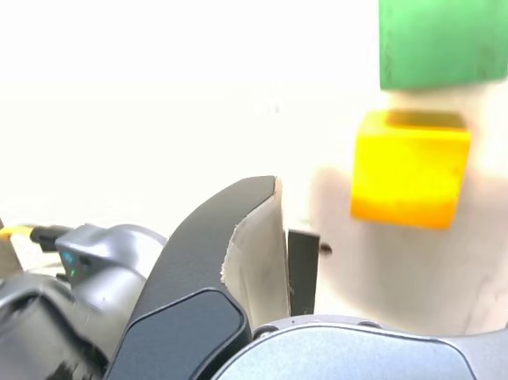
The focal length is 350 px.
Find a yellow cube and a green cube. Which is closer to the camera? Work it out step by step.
Yellow cube: pixel (409, 166), depth ≈ 13.0 cm
Green cube: pixel (447, 42), depth ≈ 10.8 cm
Compare the depths: 10.8 < 13.0
Answer: green cube
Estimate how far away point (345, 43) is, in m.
0.154
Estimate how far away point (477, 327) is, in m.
0.199
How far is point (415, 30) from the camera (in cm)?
10.9
